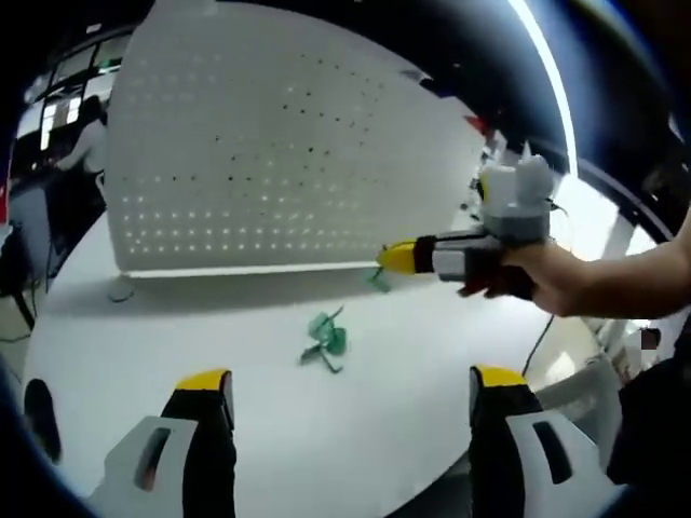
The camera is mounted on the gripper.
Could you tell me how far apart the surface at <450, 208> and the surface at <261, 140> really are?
I get 45.9 centimetres.

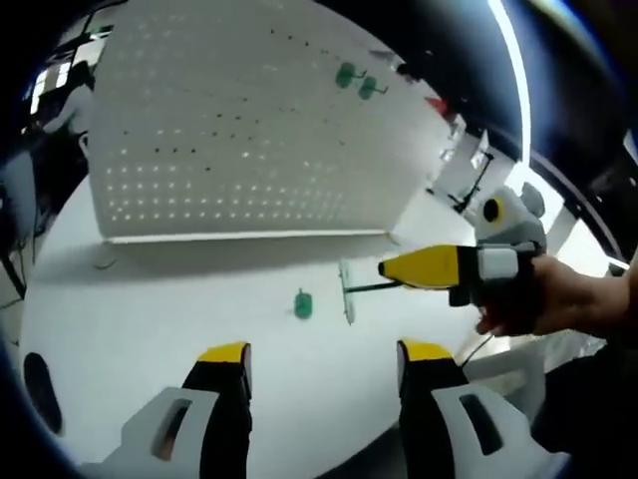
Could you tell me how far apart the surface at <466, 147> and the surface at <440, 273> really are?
I get 551.8 centimetres.

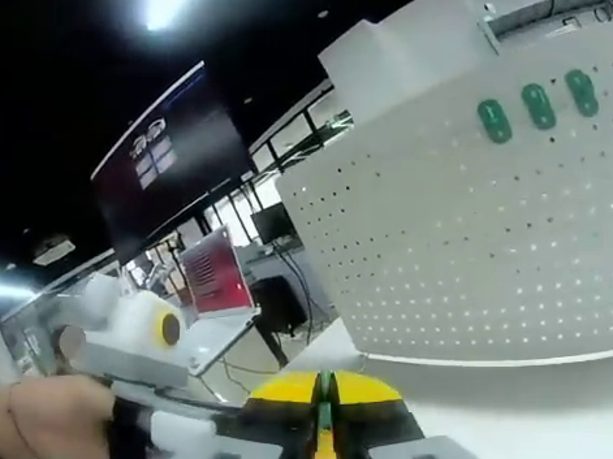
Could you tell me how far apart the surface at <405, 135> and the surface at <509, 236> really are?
I get 15.9 centimetres.

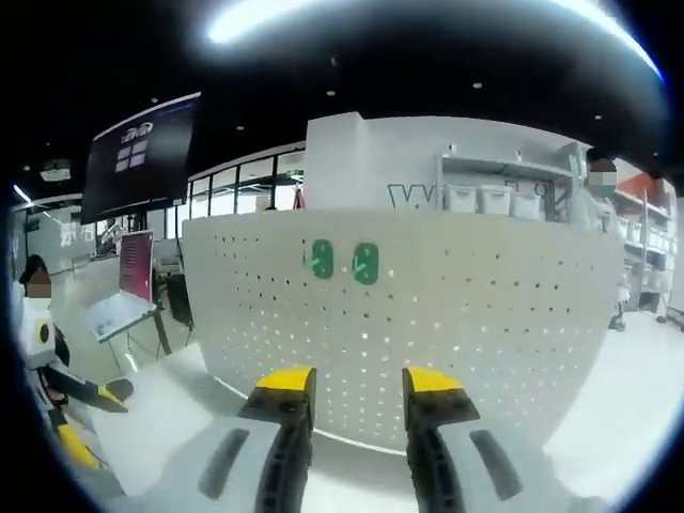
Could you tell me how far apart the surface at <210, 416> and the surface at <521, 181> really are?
I get 309.5 centimetres.

